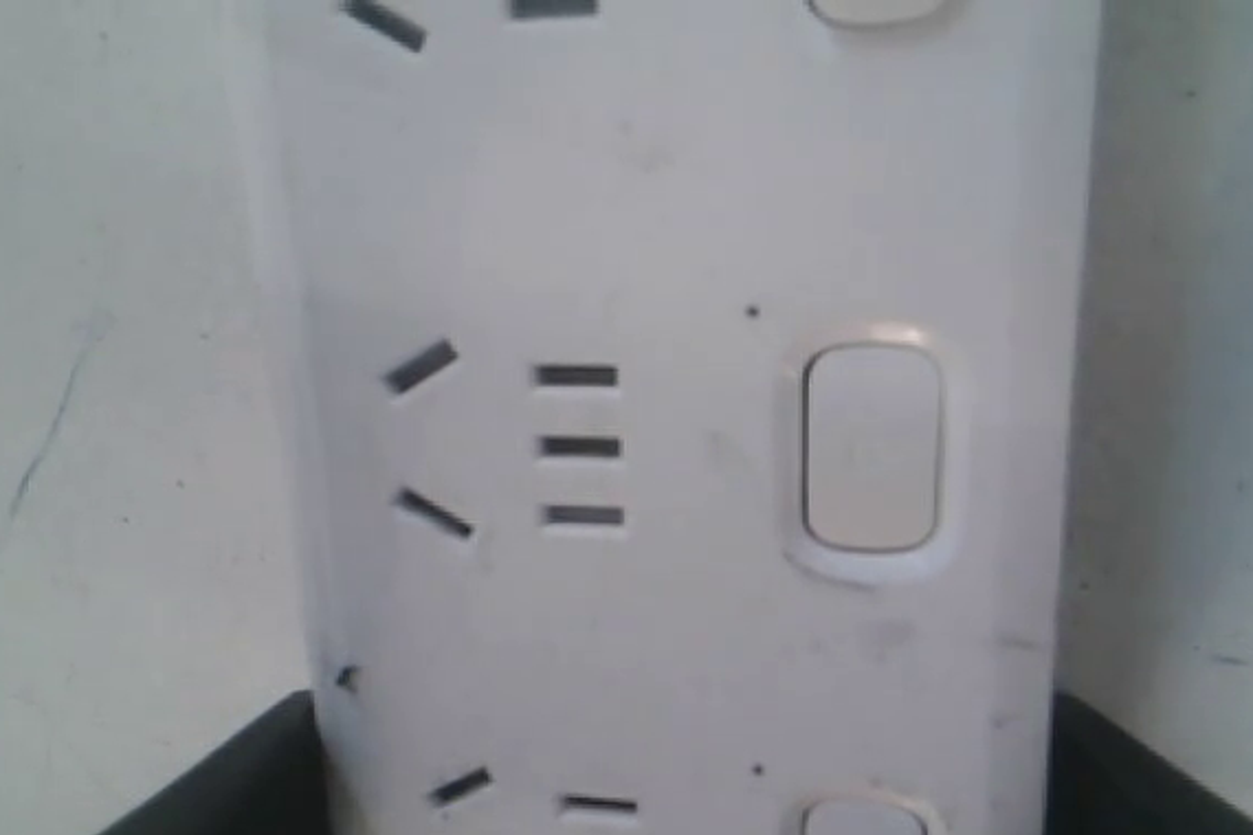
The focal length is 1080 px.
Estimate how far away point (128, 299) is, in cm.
12.1
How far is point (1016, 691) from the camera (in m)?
0.08
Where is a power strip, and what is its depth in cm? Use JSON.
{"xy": [675, 302], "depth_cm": 7.7}
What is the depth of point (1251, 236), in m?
0.09
